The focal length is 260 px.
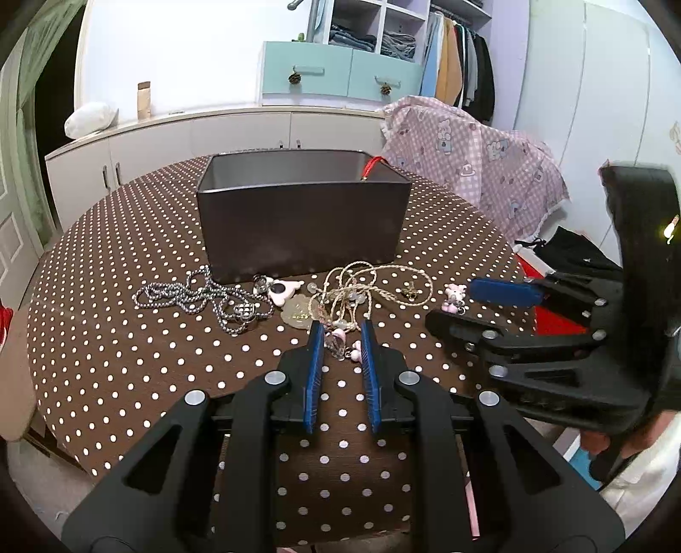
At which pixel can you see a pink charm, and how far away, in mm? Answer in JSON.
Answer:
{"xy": [338, 342], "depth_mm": 141}

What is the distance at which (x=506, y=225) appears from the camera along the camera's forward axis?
0.912 metres

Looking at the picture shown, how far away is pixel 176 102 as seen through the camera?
954 mm

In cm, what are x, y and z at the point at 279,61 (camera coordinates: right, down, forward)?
(-24.3, -78.9, 77.7)

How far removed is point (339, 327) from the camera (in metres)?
0.147

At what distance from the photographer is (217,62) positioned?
913 millimetres

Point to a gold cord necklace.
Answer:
(362, 285)

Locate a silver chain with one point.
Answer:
[204,297]

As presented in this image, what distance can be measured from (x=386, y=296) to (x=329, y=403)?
7.6 cm

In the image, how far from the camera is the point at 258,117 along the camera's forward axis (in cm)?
82.4

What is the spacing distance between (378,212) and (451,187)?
760mm

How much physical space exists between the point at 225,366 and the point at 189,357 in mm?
21

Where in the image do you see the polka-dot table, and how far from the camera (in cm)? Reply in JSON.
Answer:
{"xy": [127, 362], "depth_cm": 10.2}

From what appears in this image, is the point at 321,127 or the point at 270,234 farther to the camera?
the point at 321,127

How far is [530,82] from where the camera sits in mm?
870

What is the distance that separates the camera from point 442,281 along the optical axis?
197 mm

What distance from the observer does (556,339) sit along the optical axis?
0.084m

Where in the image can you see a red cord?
(367, 168)

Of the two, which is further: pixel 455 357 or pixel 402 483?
pixel 455 357

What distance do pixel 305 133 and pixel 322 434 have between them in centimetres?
101.8

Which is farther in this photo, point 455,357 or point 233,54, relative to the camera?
point 233,54

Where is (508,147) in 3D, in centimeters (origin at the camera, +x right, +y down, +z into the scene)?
(58.9, -41.0, 72.8)

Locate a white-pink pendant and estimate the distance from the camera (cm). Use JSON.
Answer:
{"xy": [282, 290], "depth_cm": 15.9}
